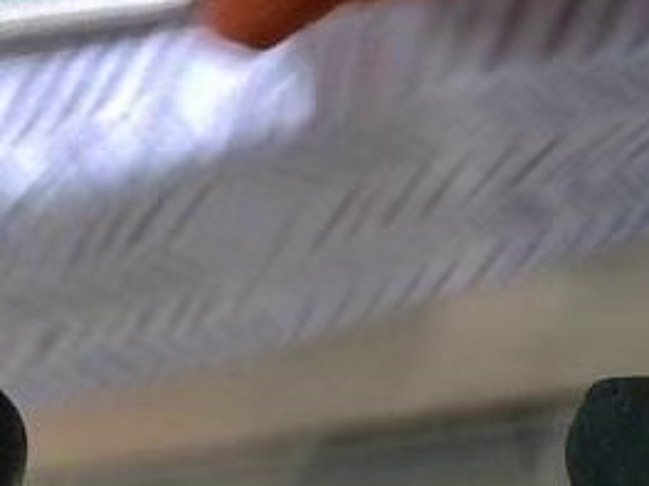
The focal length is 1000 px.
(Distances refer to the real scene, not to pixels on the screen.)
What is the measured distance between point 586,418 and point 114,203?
0.867 ft

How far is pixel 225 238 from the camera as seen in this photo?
1.233 feet

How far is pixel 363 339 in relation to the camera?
47.5 cm

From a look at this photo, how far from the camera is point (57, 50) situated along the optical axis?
0.344 metres

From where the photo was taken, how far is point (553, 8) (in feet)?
1.036

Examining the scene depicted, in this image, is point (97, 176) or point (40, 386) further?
point (40, 386)

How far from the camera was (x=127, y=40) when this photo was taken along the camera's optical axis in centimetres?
33.8

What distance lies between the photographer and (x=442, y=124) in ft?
1.119

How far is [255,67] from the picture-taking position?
0.329 m

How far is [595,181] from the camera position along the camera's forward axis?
387mm

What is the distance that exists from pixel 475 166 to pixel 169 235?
11.3 cm

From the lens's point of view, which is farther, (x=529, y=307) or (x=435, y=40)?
(x=529, y=307)

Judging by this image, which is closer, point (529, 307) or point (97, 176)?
point (97, 176)

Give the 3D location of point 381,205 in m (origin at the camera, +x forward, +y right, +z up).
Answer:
(0.375, 0.020, 0.013)

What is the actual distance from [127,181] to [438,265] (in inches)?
5.65

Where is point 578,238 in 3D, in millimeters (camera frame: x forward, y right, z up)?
(423, 103, 1)

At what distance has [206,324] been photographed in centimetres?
43.2

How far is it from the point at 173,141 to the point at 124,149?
17 millimetres

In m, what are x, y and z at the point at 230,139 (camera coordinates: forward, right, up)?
(0.333, -0.032, 0.034)

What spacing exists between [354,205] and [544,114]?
0.073 meters

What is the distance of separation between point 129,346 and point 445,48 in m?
0.202
